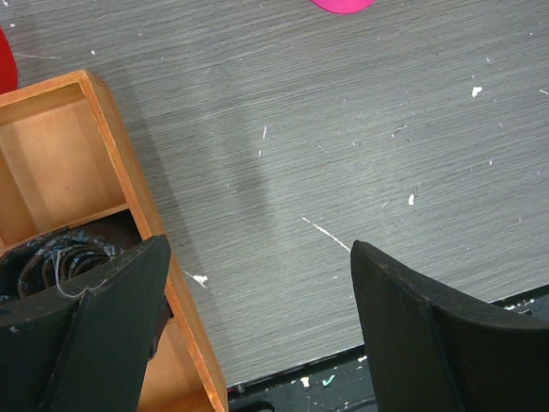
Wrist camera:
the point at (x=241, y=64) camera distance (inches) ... 11.0
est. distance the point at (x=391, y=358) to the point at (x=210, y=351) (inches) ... 8.6
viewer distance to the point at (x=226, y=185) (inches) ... 11.4
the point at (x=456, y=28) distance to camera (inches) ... 11.9
